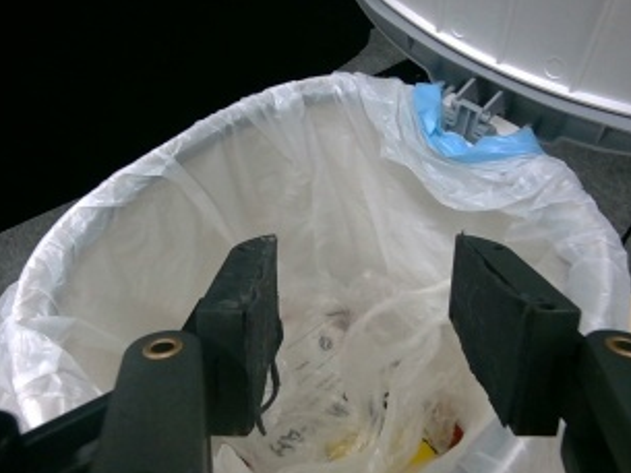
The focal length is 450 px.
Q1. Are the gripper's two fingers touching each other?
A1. No, they are apart.

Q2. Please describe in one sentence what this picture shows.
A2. Two dark gripper fingers are positioned over an open waste bin lined with a translucent white bag, with some crumpled refuse visible inside.

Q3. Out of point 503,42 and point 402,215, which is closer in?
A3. point 503,42

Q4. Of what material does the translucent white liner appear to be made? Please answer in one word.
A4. Plastic

